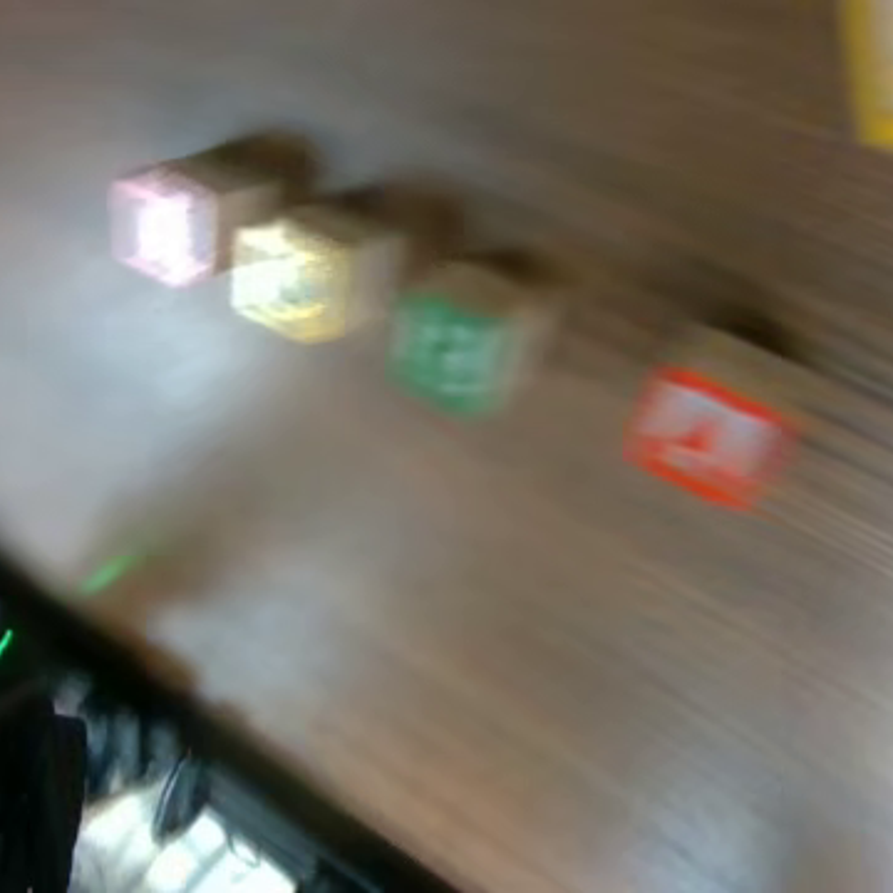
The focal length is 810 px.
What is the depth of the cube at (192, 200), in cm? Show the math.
True size ≈ 3.9 cm
Opposite edges: (183, 161), (211, 274)
Apparent size = √((211 − 183)² + (274 − 161)²) = 116 px
Depth = focal length × true size ÷ apparent size = 810 × 3.9 ÷ 116 = 27.2 cm
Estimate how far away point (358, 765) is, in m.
0.404
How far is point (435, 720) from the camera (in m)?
0.356
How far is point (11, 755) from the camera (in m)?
0.080
